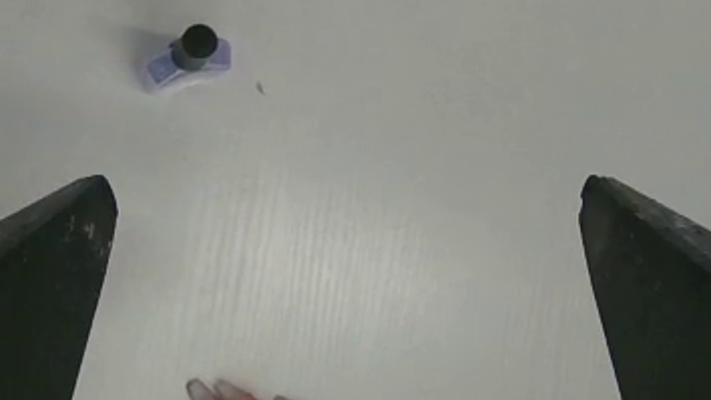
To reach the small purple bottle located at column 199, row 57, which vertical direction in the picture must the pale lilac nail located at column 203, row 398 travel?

up

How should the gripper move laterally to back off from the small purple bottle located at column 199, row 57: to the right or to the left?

right

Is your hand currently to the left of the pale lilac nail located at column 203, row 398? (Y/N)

N

